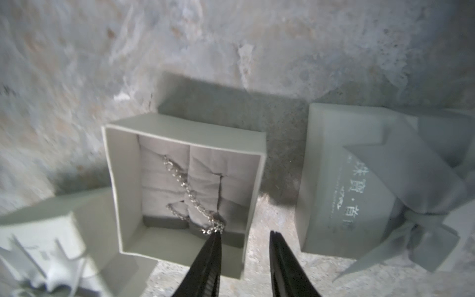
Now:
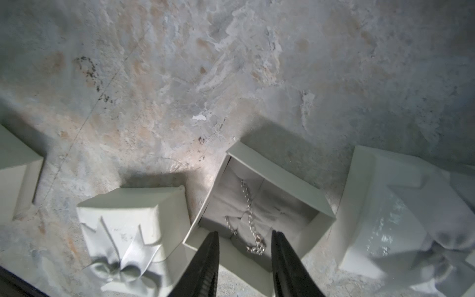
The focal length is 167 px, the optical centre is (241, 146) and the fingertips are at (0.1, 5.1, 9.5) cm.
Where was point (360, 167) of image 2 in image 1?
[314, 129]
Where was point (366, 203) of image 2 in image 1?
[321, 172]
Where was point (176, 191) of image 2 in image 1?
[107, 191]
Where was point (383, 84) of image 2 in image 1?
[333, 17]
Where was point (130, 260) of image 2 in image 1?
[58, 280]
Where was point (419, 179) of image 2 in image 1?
[380, 132]
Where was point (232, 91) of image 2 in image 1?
[153, 57]
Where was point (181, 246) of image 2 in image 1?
[121, 255]
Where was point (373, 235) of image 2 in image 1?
[334, 209]
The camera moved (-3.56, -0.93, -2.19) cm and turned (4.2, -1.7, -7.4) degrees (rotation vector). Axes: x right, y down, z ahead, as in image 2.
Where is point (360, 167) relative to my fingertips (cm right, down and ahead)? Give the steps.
In image 1: (314, 129)
Lens distortion: small
Corrected for the turn = (314, 129) rotated by (-4.2, 1.7, 7.4) degrees = (321, 151)
Parallax in x = 321 - 360 = -39 px
Pixels from centre = 321 - 241 = 80 px
Depth = (focal length * move right - pixels from centre * move ahead) / parallax = (167 * (-3.56) - 80 * (-2.19)) / (-39) = (-594.52 - (-175.2)) / (-39) = -419.32 / (-39) = 10.8 cm
Right of the camera ≈ 7.6 cm
Down from the camera ≈ 1.2 cm
From the fingertips = (right, down, depth) - fingertips = (7.6, 1.2, 10.8) - (0.1, 5.1, 9.5) = (7.5, -3.9, 1.3) cm
Between the fingers? no
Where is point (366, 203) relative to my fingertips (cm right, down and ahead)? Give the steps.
In image 1: (321, 172)
Lens distortion: small
Corrected for the turn = (321, 172) rotated by (-4.2, 1.7, 7.4) degrees = (324, 196)
Parallax in x = 324 - 366 = -42 px
Pixels from centre = 324 - 241 = 83 px
Depth = (focal length * move right - pixels from centre * move ahead) / parallax = (167 * (-3.56) - 83 * (-2.19)) / (-42) = (-594.52 - (-181.77)) / (-42) = -412.75 / (-42) = 9.8 cm
Right of the camera ≈ 7.3 cm
Down from the camera ≈ 3.1 cm
From the fingertips = (right, down, depth) - fingertips = (7.3, 3.1, 9.8) - (0.1, 5.1, 9.5) = (7.2, -2.0, 0.3) cm
Between the fingers? no
